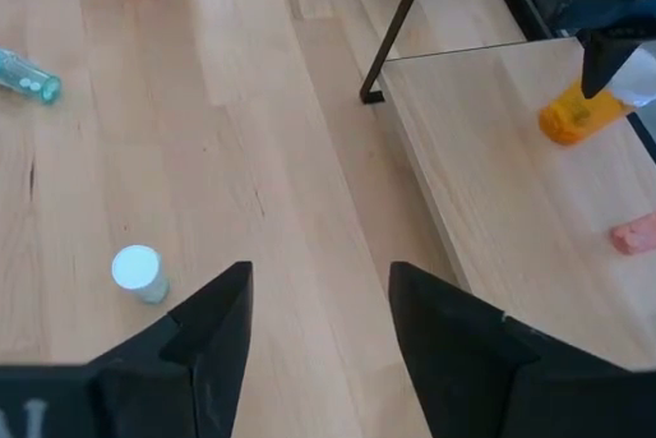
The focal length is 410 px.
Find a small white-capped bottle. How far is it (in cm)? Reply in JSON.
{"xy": [138, 271], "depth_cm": 23.7}
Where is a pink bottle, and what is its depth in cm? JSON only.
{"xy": [648, 230], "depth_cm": 27.5}
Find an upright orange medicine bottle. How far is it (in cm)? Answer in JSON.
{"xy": [572, 115], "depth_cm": 30.7}
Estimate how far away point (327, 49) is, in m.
0.39
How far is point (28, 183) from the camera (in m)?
0.31
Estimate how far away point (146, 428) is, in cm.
4.3
